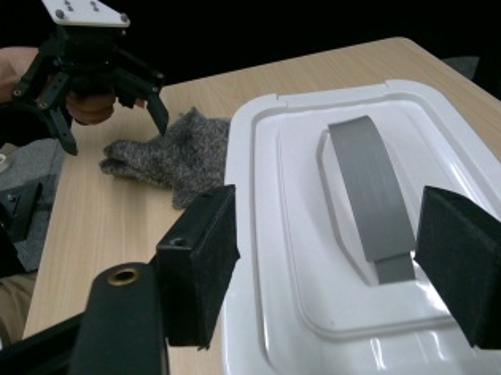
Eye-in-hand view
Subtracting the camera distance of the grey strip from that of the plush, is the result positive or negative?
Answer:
positive
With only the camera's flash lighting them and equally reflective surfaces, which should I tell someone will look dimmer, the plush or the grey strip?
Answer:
the plush
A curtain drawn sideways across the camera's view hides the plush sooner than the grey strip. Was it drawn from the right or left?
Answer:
left
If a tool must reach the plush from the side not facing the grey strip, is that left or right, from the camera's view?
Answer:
left
